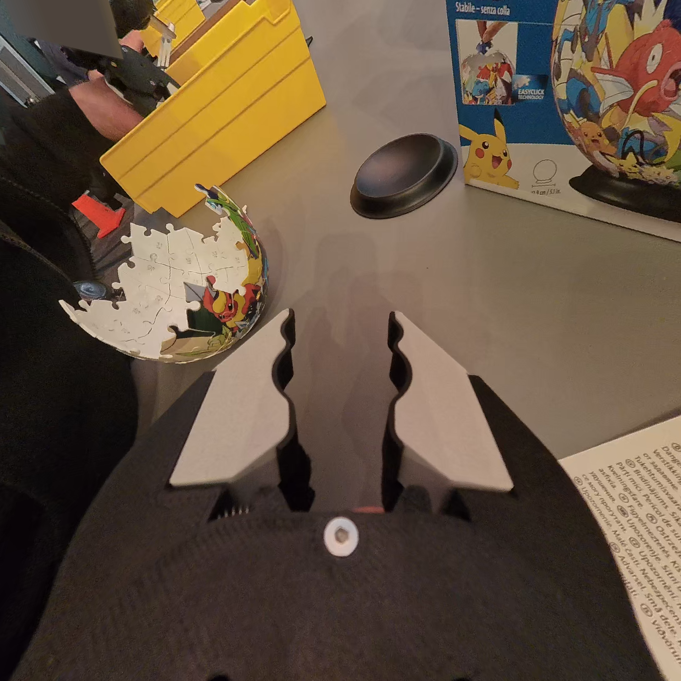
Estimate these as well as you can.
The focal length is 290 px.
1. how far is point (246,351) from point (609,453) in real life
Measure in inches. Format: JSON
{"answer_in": 5.8}
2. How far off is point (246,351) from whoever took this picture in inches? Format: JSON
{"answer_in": 4.0}
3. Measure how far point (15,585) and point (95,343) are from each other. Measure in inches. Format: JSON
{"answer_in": 6.6}
